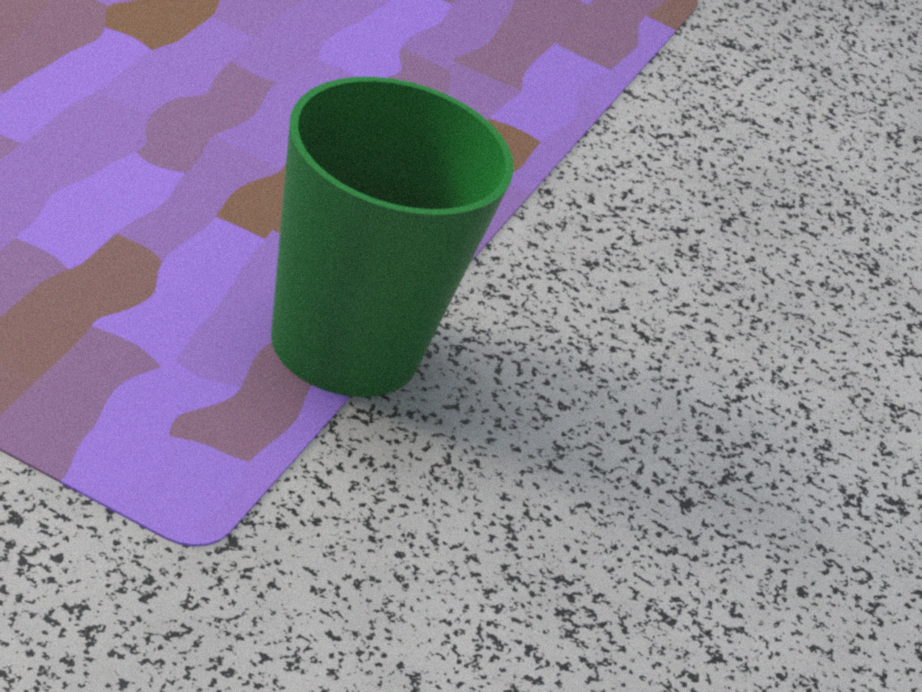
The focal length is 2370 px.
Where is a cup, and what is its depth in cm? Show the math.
Pixel: (366, 250)
Opposite edges: (289, 369), (430, 88)
Size in pixels = √((430 - 289)² + (369 - 88)²) = 314 px
Real size ≈ 11.6 cm
Distance from the camera = focal length × real size / size in pixels = 2370 × 11.6 / 314 = 87.6 cm
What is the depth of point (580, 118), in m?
1.065
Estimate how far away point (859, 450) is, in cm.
93.2
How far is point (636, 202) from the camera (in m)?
1.027
